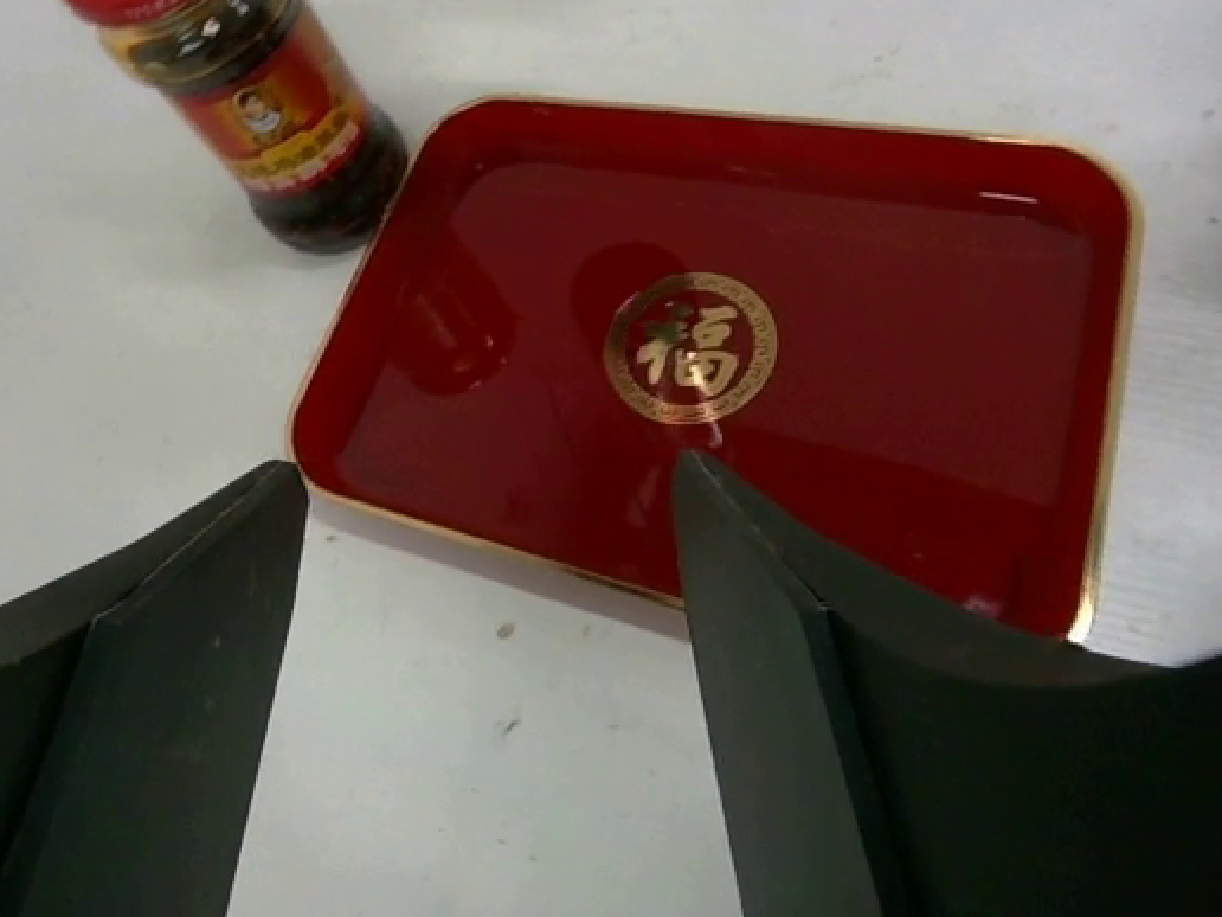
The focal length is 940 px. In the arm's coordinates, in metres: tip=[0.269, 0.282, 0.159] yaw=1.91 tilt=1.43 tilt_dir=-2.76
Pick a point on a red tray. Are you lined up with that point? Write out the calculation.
Red tray: pixel (894, 385)
Where the gripper would land if lowered vertically: (652, 671)
Error right in the image ≈ 0.081 m
Error up in the image ≈ 0.075 m
Image right, in the arm's axes = (cos(yaw), sin(yaw)) = (cos(1.91), sin(1.91)) = (-0.333, 0.943)
Image up, in the arm's axes = (-sin(yaw), cos(yaw)) = (-0.943, -0.333)
Move = error right · image right + error up · image up = 0.081 · (-0.333, 0.943) + 0.075 · (-0.943, -0.333) = (-0.098, 0.051) m
New position = tip + move = (0.269, 0.282) + (-0.098, 0.051) = (0.171, 0.333) m
Length of the move = √((-0.098)² + 0.051²) = 0.110 m
Lined up (within 0.02 m)? 0.110 ≥ 0.02, so no
